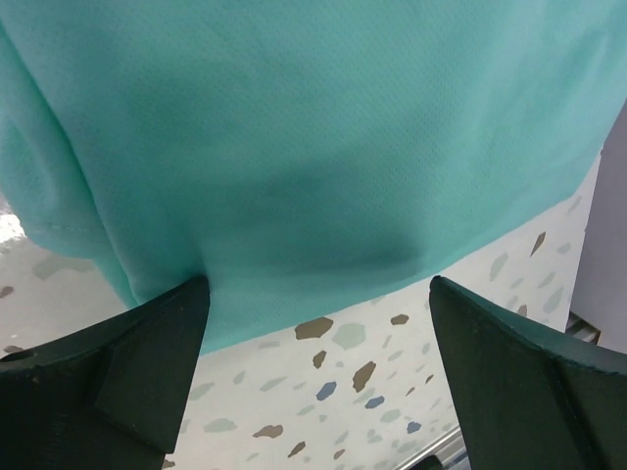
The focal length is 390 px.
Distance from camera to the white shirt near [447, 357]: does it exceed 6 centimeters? I can't tell, because I don't see any white shirt.
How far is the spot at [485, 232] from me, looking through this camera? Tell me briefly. Around 20.2 centimeters.
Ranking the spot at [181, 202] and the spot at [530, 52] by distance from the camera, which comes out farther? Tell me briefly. The spot at [530, 52] is further away.
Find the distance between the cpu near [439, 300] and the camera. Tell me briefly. I can't spot any cpu.
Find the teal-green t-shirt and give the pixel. [313, 147]
